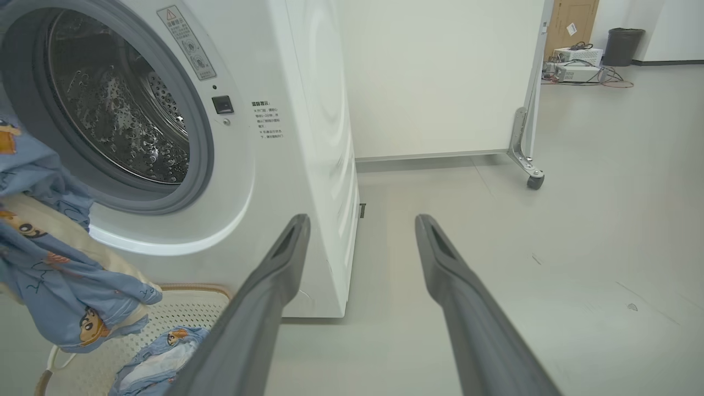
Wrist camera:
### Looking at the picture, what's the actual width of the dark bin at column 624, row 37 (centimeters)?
Measured across, the dark bin at column 624, row 37 comes to 21.4 centimeters.

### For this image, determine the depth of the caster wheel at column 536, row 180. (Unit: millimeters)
The range from the camera to the caster wheel at column 536, row 180 is 882 millimeters.

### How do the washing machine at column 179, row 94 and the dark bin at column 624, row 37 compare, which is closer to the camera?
Of the two, the washing machine at column 179, row 94 and the dark bin at column 624, row 37, the one nearest the camera is the washing machine.

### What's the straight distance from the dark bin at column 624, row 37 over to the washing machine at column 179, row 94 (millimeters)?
The estimated distance from the washing machine at column 179, row 94 to the dark bin at column 624, row 37 is 3102 millimeters.

